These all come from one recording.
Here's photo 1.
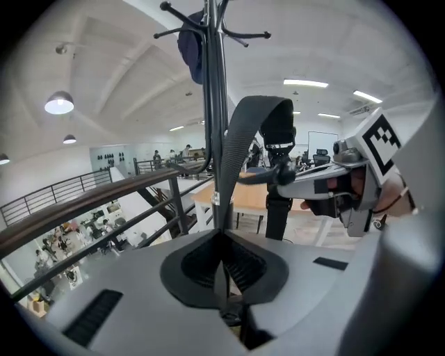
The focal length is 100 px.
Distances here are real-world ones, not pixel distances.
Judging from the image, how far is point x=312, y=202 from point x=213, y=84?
Approx. 0.28 m.

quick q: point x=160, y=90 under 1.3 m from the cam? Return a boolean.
False

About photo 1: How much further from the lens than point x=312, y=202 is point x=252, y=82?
Approx. 2.51 m.

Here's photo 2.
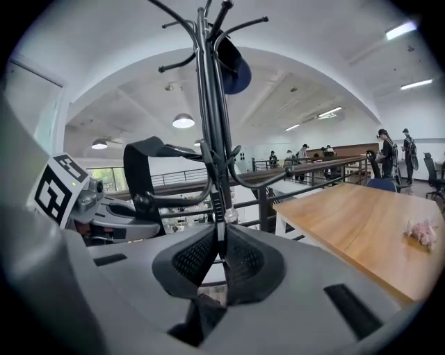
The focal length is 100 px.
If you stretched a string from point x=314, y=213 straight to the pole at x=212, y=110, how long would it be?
Approx. 0.68 m.

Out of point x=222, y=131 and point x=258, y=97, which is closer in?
Point x=222, y=131.

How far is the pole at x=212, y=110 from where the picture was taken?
Approx. 0.17 m.

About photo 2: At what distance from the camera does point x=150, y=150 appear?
Approx. 0.12 m.

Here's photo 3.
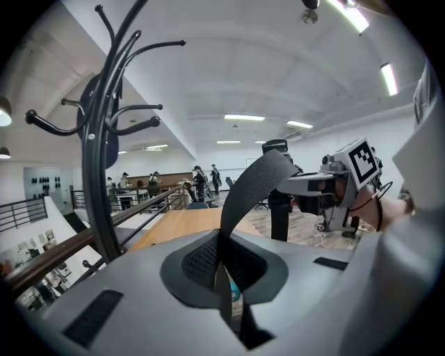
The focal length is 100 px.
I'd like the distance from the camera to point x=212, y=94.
Approx. 2.55 m.

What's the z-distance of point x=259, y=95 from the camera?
Approx. 2.63 m.

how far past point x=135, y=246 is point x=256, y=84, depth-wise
Approx. 1.66 m.

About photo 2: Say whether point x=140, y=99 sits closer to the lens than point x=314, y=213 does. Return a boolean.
False

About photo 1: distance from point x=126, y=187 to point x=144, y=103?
Approx. 4.70 m.

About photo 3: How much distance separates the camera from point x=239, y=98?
Approx. 2.78 m.

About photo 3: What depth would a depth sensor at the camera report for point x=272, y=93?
Approx. 2.46 m.

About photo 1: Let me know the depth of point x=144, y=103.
Approx. 3.02 m.

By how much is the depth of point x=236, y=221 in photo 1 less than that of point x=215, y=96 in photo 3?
1.23 m.

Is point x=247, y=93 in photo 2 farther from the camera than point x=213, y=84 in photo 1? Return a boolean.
True

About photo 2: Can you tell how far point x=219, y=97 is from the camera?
Approx. 0.17 m.

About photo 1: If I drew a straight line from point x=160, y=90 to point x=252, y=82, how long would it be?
Approx. 3.06 m.

